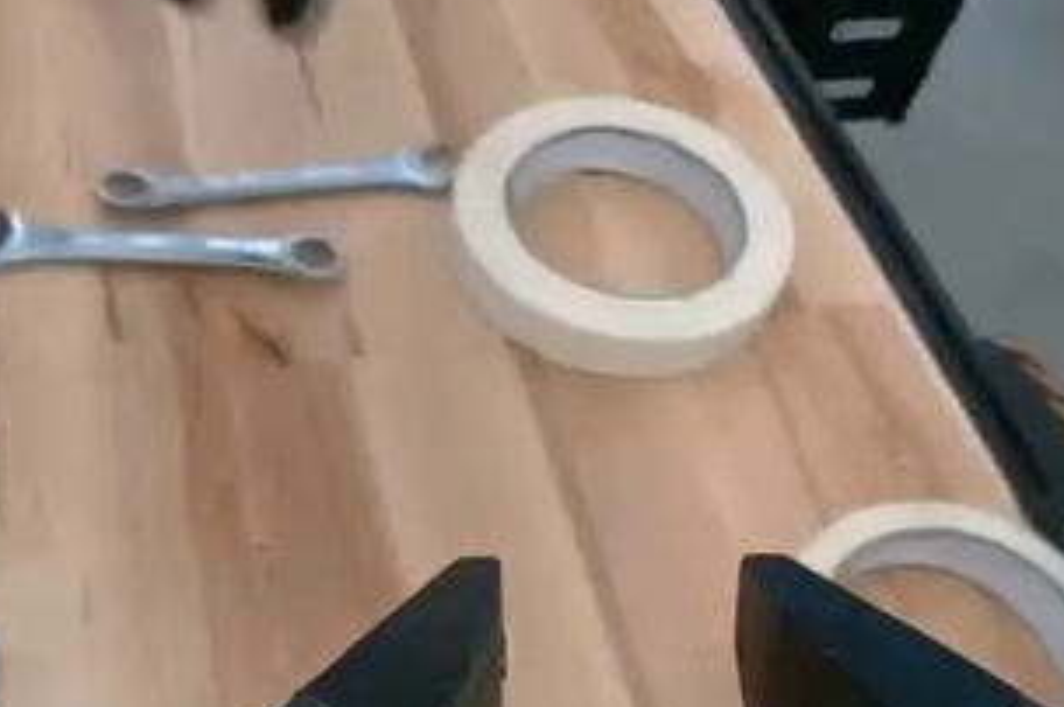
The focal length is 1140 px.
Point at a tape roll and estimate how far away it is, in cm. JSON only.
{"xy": [603, 334], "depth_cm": 34.1}
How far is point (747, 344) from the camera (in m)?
0.368
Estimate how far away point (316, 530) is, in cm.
30.9
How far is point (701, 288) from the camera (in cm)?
38.0
